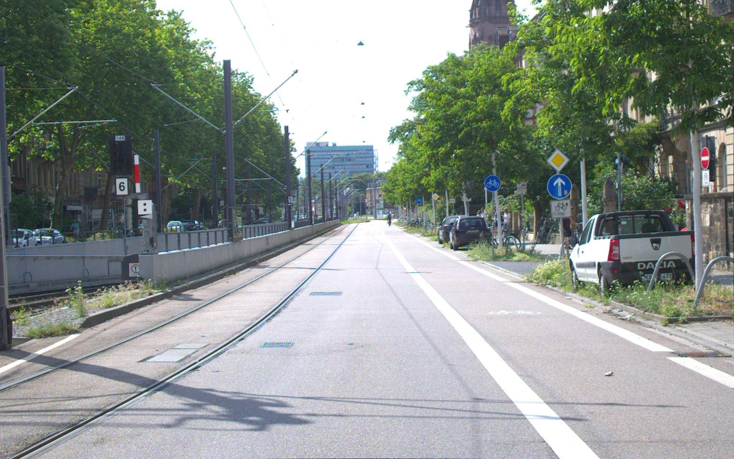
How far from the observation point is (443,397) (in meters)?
11.0

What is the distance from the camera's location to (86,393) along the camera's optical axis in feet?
37.8

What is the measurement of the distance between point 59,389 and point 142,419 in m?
2.20

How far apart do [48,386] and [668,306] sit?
9.89 m

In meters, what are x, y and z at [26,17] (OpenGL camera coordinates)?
(-15.04, 9.16, -58.37)

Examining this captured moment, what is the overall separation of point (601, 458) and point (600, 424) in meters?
1.31

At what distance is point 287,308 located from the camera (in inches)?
871

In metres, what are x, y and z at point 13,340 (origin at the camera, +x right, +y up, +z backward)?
(-4.25, -1.39, -15.87)

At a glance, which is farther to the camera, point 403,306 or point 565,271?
point 565,271

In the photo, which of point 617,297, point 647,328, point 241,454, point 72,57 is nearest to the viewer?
point 241,454

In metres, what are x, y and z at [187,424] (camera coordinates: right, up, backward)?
(-1.29, -1.44, -9.53)

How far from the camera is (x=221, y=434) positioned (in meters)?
9.24

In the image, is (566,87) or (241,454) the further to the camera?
(566,87)

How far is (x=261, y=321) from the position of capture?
19209mm

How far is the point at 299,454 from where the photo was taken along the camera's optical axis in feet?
27.7

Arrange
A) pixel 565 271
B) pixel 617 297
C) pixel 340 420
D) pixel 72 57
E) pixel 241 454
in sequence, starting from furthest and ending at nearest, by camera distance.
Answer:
pixel 72 57 → pixel 565 271 → pixel 617 297 → pixel 340 420 → pixel 241 454

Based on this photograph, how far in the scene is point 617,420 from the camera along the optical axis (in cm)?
972

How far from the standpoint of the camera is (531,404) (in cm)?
1063

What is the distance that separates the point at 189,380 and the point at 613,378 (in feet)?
13.1

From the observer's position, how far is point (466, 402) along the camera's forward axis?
10737 mm

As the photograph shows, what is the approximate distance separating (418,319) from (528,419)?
31.4 ft

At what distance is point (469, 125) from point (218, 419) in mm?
38992

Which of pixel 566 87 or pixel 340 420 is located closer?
pixel 340 420
